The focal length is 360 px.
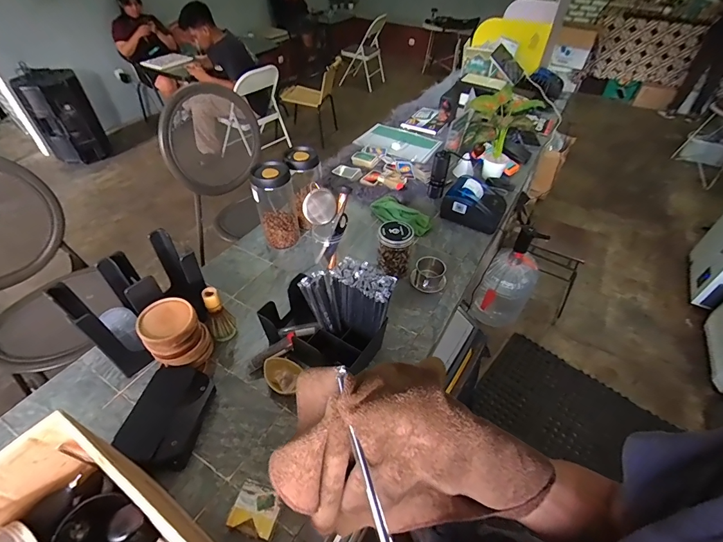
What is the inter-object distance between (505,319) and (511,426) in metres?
0.595

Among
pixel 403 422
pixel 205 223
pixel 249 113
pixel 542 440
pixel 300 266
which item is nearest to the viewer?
pixel 403 422

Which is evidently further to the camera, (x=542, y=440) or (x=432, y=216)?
(x=542, y=440)

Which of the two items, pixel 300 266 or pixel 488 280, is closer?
pixel 300 266

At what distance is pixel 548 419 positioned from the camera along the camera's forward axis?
1.769 metres

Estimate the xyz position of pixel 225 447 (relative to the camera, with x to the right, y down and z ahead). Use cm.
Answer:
(-24.9, 32.4, 65.1)

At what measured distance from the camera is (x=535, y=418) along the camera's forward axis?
5.805 feet

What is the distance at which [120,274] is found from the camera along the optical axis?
28.72 inches

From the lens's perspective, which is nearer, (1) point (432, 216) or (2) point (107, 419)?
(2) point (107, 419)

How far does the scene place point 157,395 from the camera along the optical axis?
68.1 centimetres

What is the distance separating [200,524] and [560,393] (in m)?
1.834

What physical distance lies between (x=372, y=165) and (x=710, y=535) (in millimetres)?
1286

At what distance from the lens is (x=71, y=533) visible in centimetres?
49.7

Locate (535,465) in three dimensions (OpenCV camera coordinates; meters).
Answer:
(0.178, 0.198, 0.364)

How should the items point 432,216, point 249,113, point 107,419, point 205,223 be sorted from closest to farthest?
point 107,419
point 432,216
point 249,113
point 205,223

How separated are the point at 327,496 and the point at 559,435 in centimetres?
176.8

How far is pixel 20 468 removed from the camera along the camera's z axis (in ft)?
1.393

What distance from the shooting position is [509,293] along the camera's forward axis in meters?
1.924

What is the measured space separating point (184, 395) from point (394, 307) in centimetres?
49.1

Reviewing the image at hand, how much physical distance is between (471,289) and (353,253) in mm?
1034

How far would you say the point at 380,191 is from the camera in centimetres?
123.8

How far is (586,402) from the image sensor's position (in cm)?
182.5

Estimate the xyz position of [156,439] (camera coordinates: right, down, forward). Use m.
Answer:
(-0.358, 0.294, 0.622)
